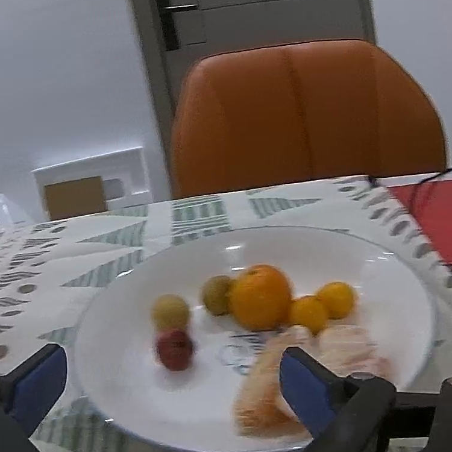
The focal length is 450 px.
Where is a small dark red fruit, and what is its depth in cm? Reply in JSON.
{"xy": [176, 348], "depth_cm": 25.3}
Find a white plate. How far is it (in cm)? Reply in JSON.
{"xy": [179, 411], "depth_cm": 23.2}
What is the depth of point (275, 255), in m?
0.319
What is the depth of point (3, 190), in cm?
182.0
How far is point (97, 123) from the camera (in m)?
1.685
